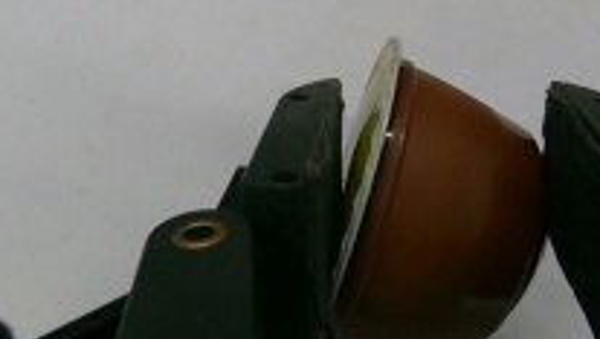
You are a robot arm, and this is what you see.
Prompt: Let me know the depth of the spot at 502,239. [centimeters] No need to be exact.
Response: Around 9 cm.

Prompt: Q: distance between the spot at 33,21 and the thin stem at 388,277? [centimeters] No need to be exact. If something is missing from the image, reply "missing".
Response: missing

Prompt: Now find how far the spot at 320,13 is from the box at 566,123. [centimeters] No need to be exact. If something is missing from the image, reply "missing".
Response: missing

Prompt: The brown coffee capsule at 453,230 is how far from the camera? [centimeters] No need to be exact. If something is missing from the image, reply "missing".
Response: Maybe 9 cm.

